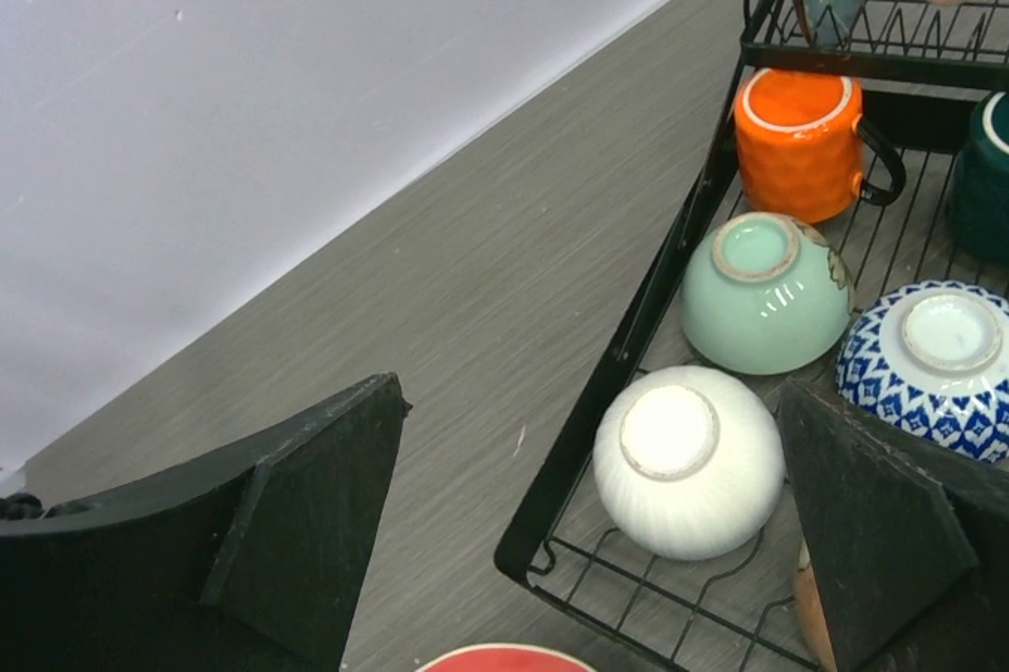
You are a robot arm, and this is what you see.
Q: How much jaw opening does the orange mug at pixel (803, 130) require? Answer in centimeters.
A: 9.2 cm
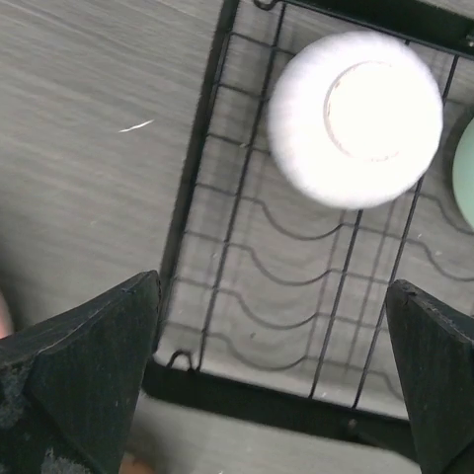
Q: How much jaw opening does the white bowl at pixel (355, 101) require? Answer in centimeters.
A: 10.3 cm
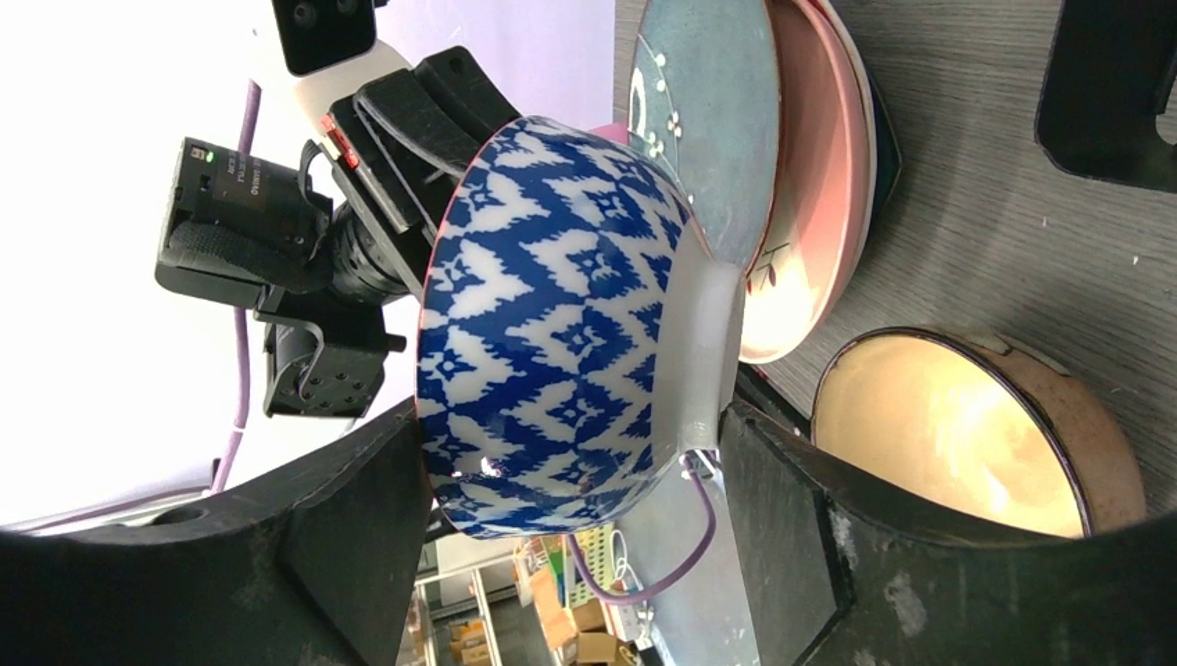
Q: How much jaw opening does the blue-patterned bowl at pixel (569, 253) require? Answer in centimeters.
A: 6.8 cm
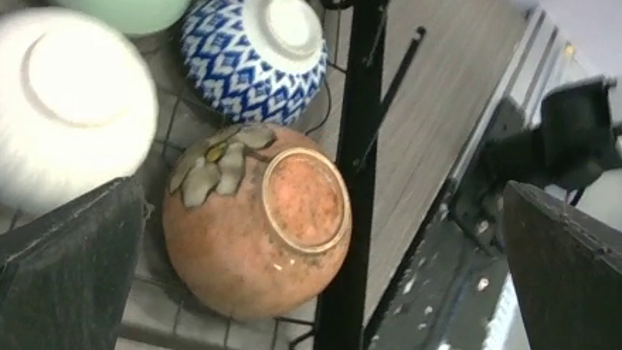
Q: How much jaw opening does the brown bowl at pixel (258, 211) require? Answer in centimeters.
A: 11.6 cm
